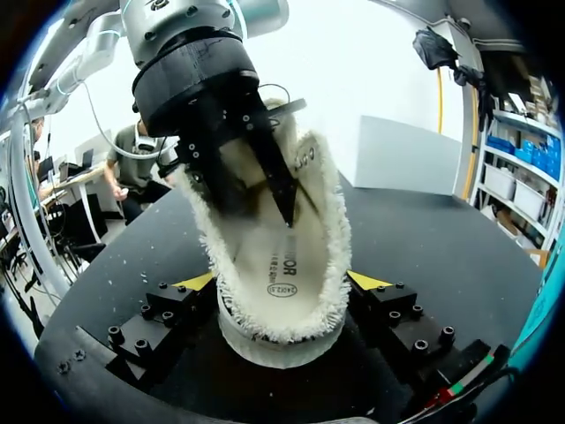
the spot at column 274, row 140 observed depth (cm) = 14.2
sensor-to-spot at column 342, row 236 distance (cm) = 8.8
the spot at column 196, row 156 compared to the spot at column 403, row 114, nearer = spot at column 196, row 156
